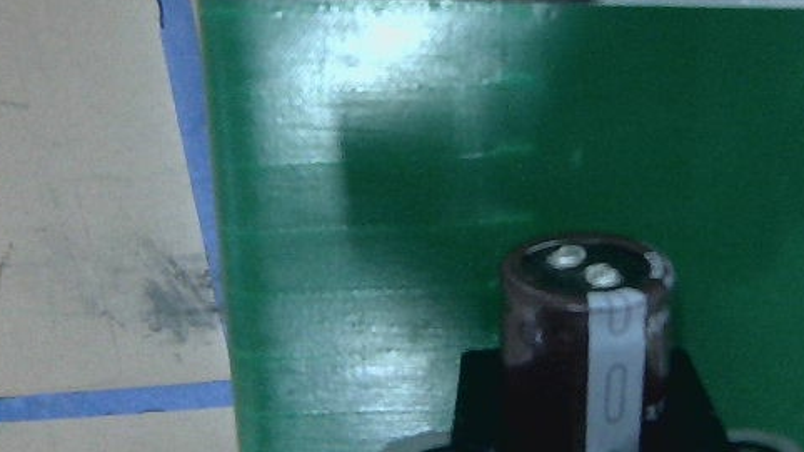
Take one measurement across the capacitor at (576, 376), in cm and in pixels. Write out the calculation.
Physical size ≈ 2.8 cm
Endpoints: (505, 376), (667, 377)
Size in pixels = √((667 − 505)² + (377 − 376)²) = 162 px
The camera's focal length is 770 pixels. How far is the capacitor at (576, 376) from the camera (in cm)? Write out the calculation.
Distance from the camera = focal length × physical size / size in pixels = 770 × 2.8 / 162 = 13.3 cm
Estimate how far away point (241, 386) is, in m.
0.17
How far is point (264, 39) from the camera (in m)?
0.15
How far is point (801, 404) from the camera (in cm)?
17.4
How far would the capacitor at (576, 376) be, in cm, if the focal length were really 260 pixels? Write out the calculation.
Distance from the camera = focal length × physical size / size in pixels = 260 × 2.8 / 162 = 4.5 cm
